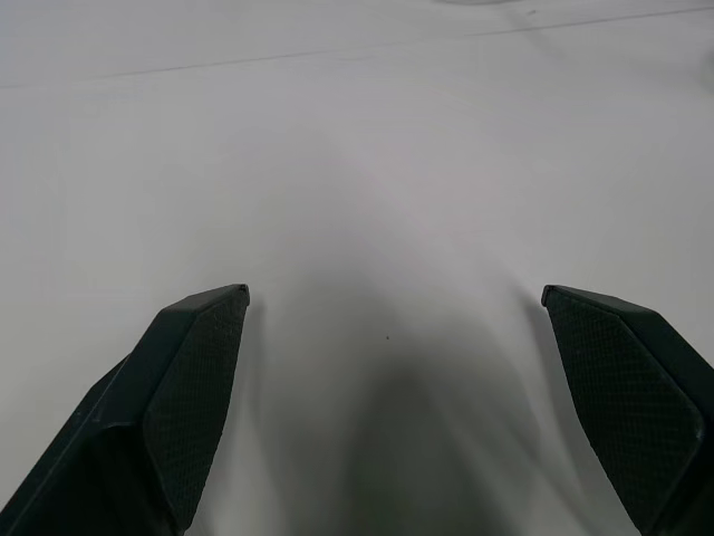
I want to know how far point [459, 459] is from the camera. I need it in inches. about 3.6 inches
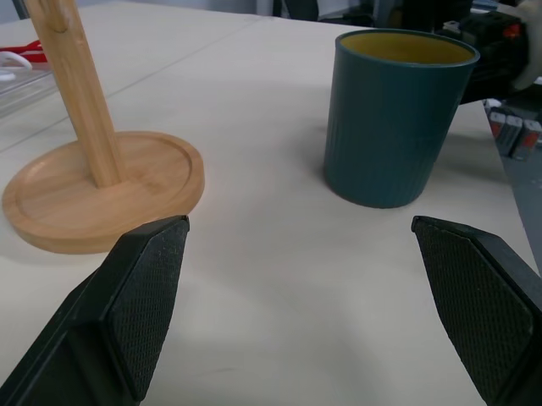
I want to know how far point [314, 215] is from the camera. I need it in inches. about 8.4 inches
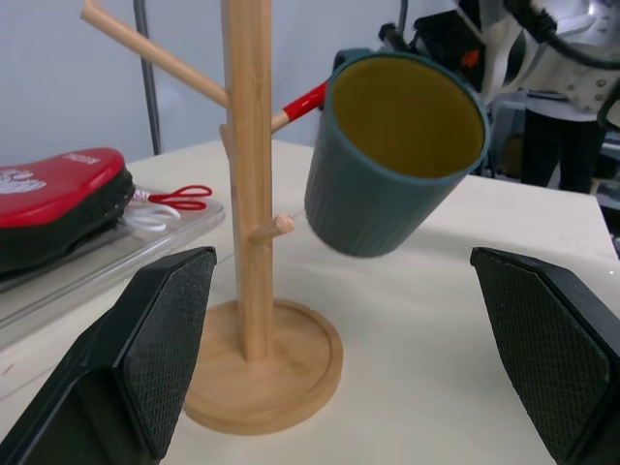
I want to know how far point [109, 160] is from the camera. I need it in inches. about 16.9 inches
